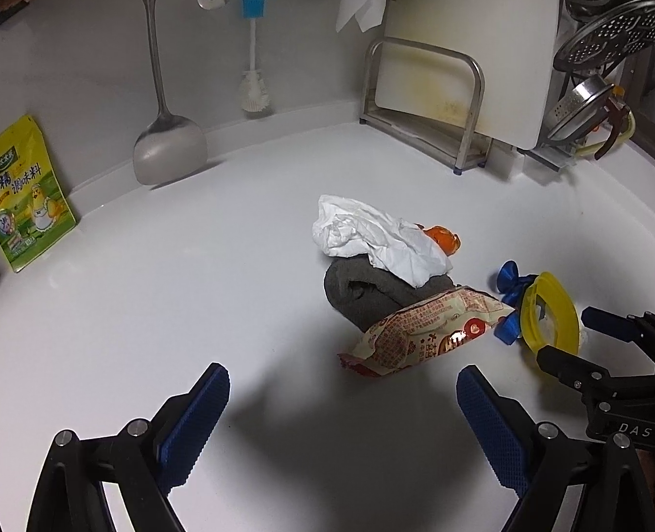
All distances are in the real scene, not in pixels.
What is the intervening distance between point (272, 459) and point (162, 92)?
0.34 m

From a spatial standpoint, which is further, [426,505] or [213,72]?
[213,72]

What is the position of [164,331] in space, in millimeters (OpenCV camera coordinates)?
(-122, 46, 195)

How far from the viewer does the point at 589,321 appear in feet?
0.57

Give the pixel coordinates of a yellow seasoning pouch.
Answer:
[27, 193]

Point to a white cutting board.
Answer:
(501,41)

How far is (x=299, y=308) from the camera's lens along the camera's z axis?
0.21 metres

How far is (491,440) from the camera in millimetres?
71

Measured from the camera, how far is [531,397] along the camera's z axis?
16.0 centimetres

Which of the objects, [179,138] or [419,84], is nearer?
[179,138]

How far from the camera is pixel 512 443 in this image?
0.192 ft

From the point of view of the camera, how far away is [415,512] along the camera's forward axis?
11.6 cm

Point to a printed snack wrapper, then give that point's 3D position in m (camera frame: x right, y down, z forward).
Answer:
(421, 334), at (0.057, 0.041, 0.172)

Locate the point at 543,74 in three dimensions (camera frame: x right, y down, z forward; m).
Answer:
(0.241, -0.227, 0.219)

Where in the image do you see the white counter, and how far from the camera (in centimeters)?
(148, 310), 20.8 centimeters

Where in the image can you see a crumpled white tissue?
(377,239)

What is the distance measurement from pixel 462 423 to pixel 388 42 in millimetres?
489

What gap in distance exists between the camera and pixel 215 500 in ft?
0.39

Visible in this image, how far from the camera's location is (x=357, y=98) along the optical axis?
1.538ft

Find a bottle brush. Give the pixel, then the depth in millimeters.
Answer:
(253, 86), 349 millimeters

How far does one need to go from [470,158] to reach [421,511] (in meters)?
0.42

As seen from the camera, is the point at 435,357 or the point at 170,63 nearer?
the point at 435,357

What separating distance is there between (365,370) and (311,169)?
26.6 cm
